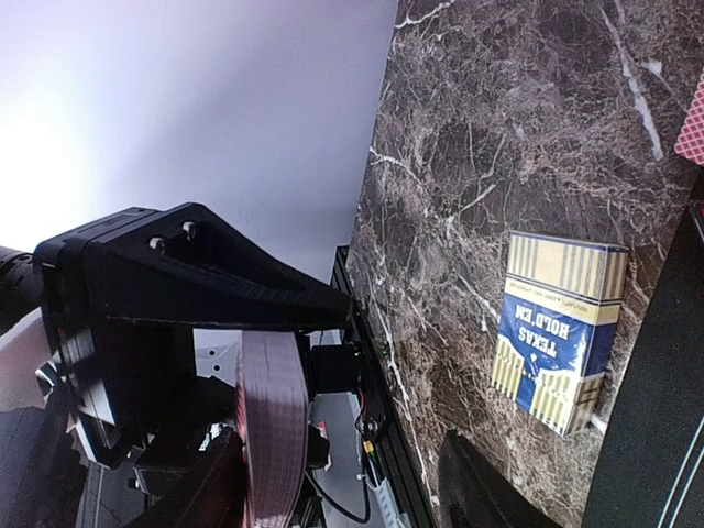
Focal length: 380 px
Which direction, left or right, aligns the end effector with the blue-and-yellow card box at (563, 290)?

Right.

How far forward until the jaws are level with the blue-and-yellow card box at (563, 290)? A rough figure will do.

Approximately 7 cm.

